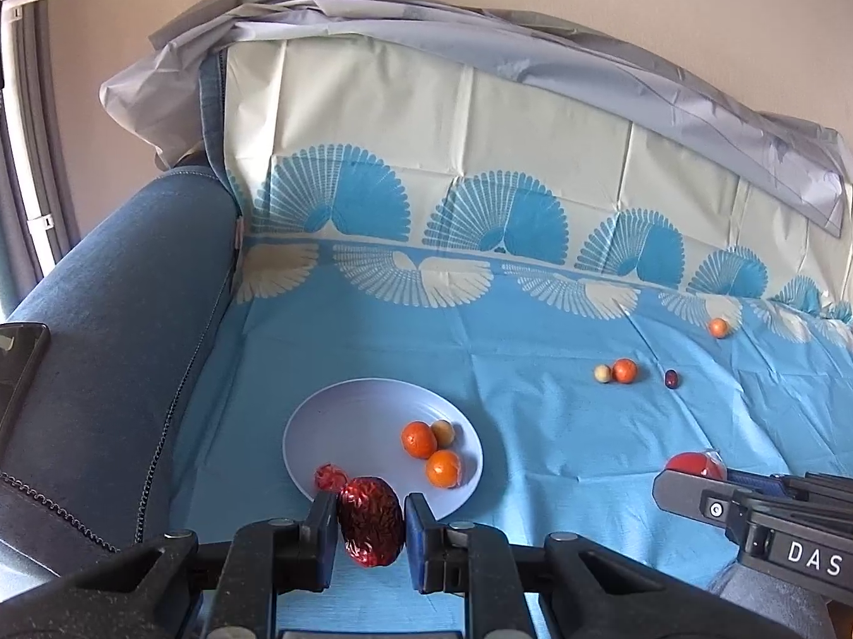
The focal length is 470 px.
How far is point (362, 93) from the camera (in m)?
0.64
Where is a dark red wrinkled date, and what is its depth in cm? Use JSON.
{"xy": [371, 518], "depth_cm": 13.4}
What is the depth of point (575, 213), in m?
0.75
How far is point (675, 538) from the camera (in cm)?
40.0
